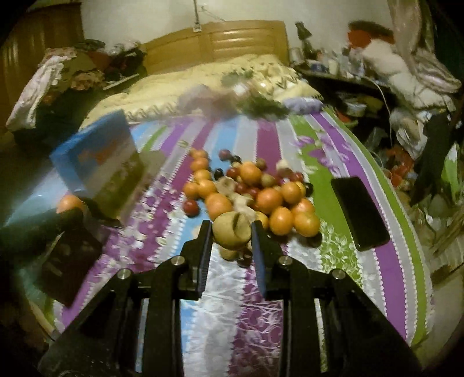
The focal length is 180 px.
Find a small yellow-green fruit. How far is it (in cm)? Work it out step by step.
Pixel: (231, 230)
Endpoints: (229, 211), (234, 251)
Apparent size = sqrt((234 - 229)^2 + (251 - 211)^2) = 40 px
Real size: about 2.6 cm
Distance from the camera = focal length * real size / apparent size = 180 * 2.6 / 40 = 11.7 cm
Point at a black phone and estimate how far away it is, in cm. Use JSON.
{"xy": [360, 212], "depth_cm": 25.2}
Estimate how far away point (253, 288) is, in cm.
21.1
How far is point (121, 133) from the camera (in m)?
0.319
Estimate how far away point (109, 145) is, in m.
0.285
